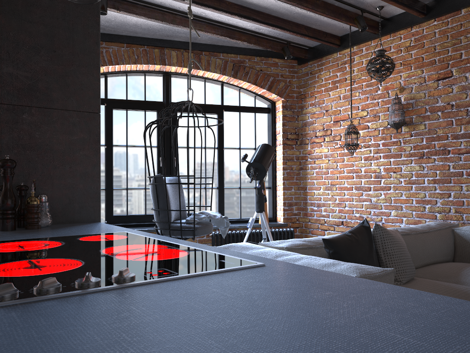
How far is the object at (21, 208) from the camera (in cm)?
163.8
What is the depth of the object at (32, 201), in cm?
159.5
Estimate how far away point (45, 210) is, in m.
1.62
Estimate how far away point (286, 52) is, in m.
4.82
